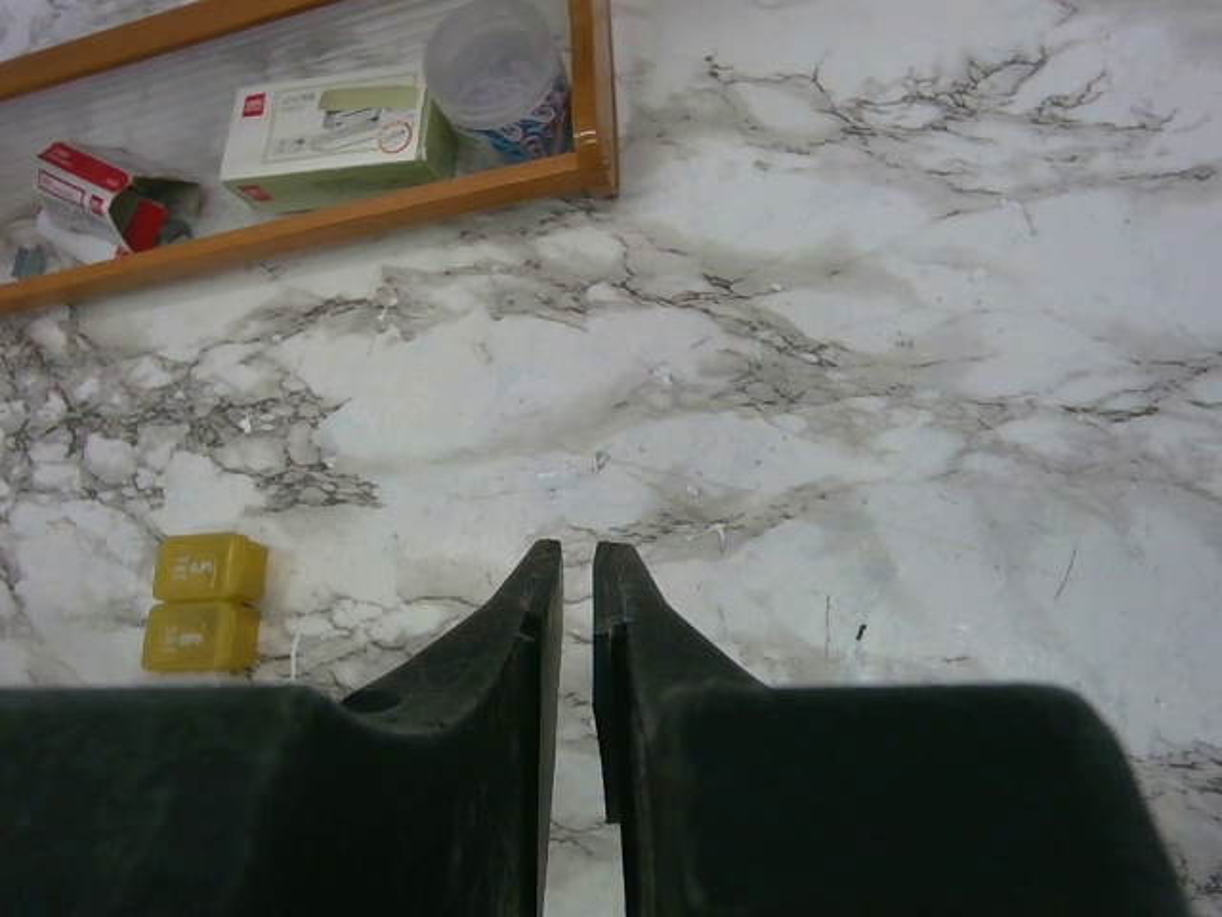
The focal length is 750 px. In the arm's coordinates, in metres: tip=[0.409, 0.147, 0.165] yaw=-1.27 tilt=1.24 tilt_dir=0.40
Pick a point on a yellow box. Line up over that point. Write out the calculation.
Yellow box: at (222, 564)
Where the gripper would land: (696, 639)
Error right in the picture: about -0.196 m
Error up in the picture: about 0.036 m
Picture right, in the arm's axes = (cos(yaw), sin(yaw)) = (cos(-1.27), sin(-1.27)) = (0.296, -0.955)
Picture up, in the arm's axes = (-sin(yaw), cos(yaw)) = (0.955, 0.296)
Move = error right * picture right + error up * picture up = -0.196 * (0.296, -0.955) + 0.036 * (0.955, 0.296) = (-0.024, 0.198) m
Target = tip + move = (0.409, 0.147) + (-0.024, 0.198) = (0.385, 0.345) m
Length of the move = sqrt((-0.024)^2 + 0.198^2) = 0.199 m
Lined up already (within 0.02 m)? 0.199 >= 0.02, so no
